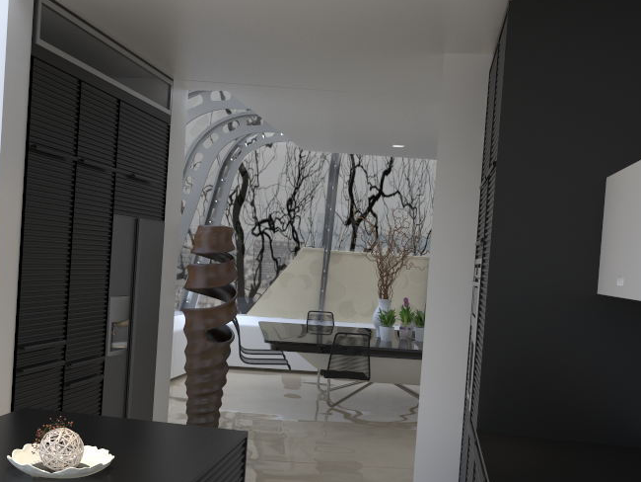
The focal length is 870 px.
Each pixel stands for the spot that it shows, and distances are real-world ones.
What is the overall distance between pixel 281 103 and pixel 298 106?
0.57 feet

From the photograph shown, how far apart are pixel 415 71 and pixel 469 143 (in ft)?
2.79

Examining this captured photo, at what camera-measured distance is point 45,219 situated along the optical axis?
4774mm

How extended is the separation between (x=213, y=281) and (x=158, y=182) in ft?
4.38

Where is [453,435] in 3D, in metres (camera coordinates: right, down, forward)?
(0.82, 1.20, 5.42)

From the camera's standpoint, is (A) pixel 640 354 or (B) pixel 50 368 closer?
(A) pixel 640 354

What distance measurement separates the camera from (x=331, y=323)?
12281mm

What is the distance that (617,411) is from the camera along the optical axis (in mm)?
3941

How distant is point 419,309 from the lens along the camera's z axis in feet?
41.4

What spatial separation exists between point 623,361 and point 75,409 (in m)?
3.20

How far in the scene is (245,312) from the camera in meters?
12.5

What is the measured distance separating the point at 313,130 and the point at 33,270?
15.8 feet

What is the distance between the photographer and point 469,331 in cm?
541

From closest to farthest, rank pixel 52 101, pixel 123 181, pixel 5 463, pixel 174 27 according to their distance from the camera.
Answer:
pixel 5 463, pixel 52 101, pixel 174 27, pixel 123 181

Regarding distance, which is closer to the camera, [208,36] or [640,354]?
[640,354]

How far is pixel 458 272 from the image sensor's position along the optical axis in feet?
17.9

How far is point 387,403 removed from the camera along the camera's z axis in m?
10.0

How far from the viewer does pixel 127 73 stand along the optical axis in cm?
664

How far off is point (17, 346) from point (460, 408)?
2.67 m

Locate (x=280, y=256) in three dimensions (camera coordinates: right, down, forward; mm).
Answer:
(-565, 217, 12305)

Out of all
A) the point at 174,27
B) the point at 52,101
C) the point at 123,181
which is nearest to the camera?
the point at 52,101

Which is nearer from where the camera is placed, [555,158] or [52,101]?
[555,158]

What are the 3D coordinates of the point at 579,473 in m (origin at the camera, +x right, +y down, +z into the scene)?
(0.97, 0.87, 3.31)
